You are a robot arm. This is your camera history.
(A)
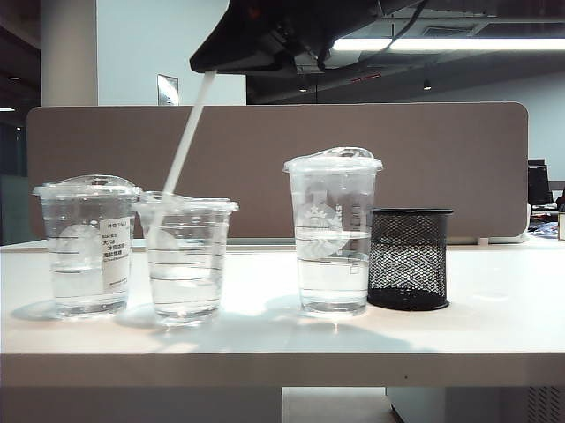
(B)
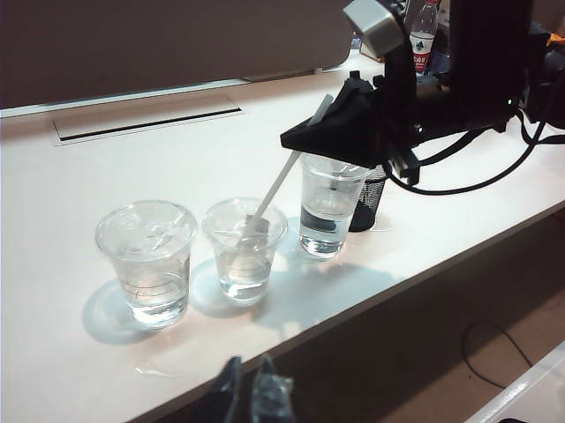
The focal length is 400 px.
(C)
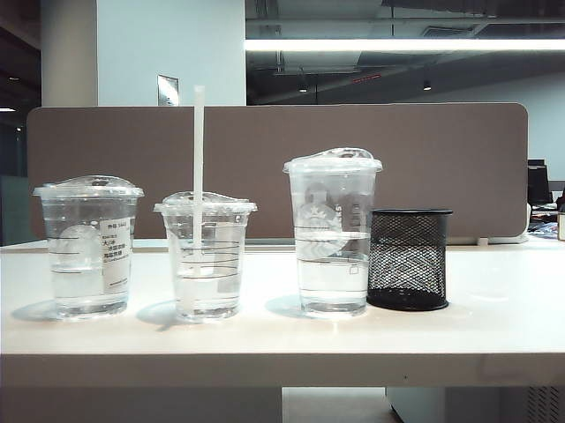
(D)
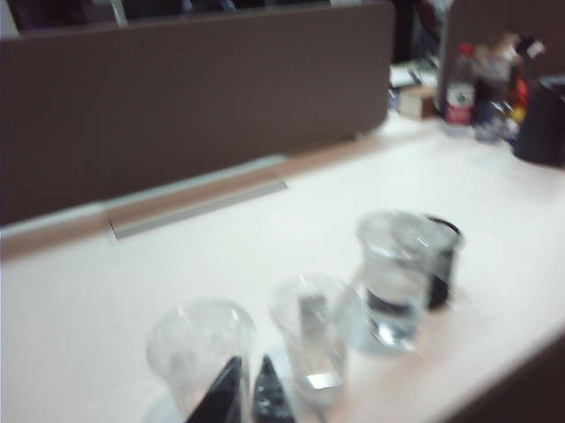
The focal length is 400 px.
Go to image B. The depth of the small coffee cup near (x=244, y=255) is 45.0 cm.
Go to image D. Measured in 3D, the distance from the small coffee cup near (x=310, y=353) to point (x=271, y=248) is 32.3 cm.
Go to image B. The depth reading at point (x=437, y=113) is 34.9 cm.
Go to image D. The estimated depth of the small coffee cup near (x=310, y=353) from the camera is 39.4 cm.
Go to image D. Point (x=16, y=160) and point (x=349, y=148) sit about 77.1 cm from each other.
